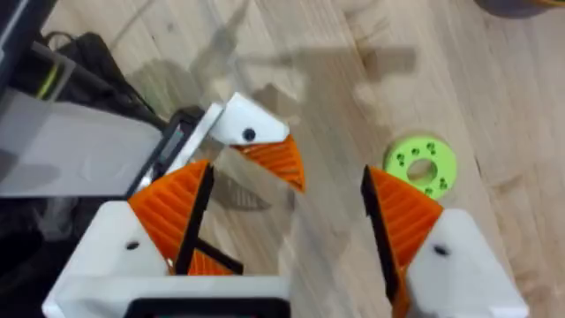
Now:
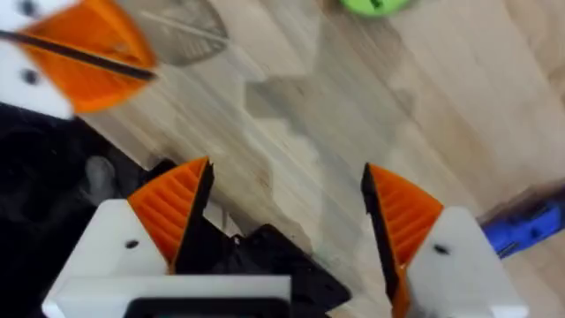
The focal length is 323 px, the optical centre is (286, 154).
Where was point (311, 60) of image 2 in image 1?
[351, 214]
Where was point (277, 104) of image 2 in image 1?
[311, 236]
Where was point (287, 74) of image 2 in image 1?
[328, 217]
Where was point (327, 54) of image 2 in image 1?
[365, 214]
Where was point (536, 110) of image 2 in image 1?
hidden
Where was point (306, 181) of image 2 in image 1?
[310, 303]
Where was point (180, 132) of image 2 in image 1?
[221, 231]
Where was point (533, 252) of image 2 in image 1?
out of view
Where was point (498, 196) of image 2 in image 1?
out of view
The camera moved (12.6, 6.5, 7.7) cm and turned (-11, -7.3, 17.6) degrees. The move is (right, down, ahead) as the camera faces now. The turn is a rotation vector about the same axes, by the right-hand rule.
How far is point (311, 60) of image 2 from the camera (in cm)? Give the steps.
Same point in image 1: (351, 214)
Lens distortion: small
Corrected for the turn = (351, 214) rotated by (11, 7.3, -17.6) degrees = (400, 124)
Shift in x = 400 - 311 = 89 px
Pixels from centre = 400 - 286 = 114 px
Depth = (focal length * move right - pixels from centre * move ahead) / shift = (323 * 12.6 - 114 * 7.7) / 89 = (4069.8 - 877.8) / 89 = 3192 / 89 = 35.9 cm
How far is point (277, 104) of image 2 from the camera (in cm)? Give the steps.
Same point in image 1: (311, 236)
Lens distortion: small
Corrected for the turn = (311, 236) rotated by (11, 7.3, -17.6) degrees = (366, 157)
Shift in x = 366 - 277 = 89 px
Pixels from centre = 366 - 286 = 80 px
Depth = (focal length * move right - pixels from centre * move ahead) / shift = (323 * 12.6 - 80 * 7.7) / 89 = (4069.8 - 616) / 89 = 3453.8 / 89 = 38.8 cm
